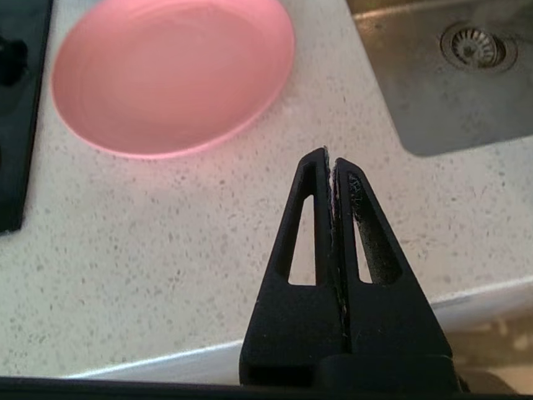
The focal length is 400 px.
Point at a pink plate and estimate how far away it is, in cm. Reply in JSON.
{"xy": [172, 62], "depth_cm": 37.0}
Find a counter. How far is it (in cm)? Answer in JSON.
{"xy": [138, 232], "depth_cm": 29.0}
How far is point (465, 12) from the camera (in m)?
0.645
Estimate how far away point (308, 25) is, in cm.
37.5
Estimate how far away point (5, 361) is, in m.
0.254
